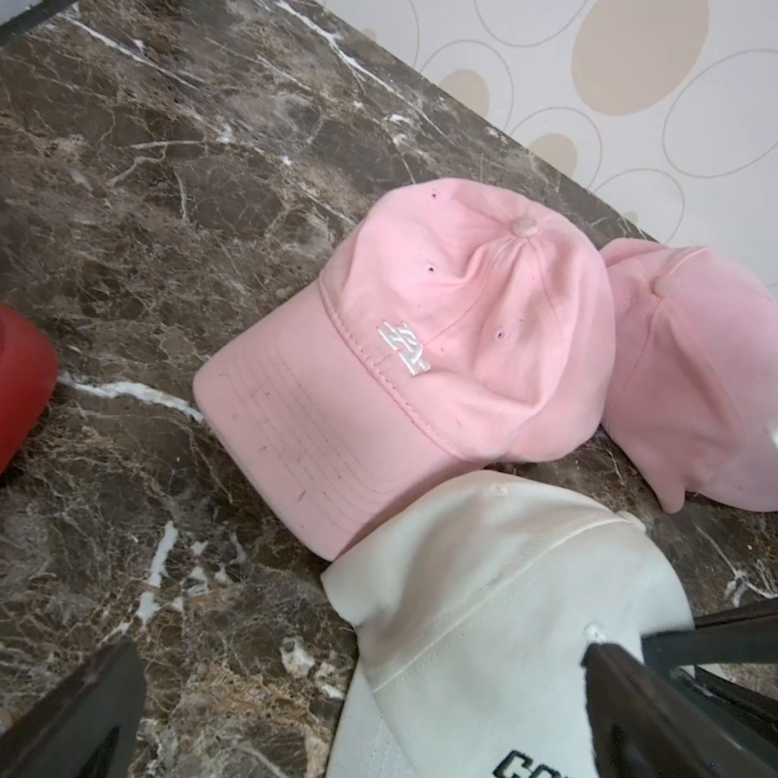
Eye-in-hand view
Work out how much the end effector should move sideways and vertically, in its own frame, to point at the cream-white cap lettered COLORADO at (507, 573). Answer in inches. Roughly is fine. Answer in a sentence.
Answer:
It's 2 inches right and 2 inches down.
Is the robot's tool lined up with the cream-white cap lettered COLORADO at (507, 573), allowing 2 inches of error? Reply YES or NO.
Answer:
NO
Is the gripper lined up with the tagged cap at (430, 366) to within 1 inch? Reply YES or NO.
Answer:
NO
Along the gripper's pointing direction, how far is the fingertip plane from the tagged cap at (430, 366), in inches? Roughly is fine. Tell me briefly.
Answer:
About 6 inches.
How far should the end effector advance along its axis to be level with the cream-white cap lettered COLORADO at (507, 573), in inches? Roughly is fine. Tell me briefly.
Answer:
Still 3 inches.
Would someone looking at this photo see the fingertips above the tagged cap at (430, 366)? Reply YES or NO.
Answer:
NO.
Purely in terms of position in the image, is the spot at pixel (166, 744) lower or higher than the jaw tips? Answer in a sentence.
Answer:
The spot at pixel (166, 744) is lower in the image.
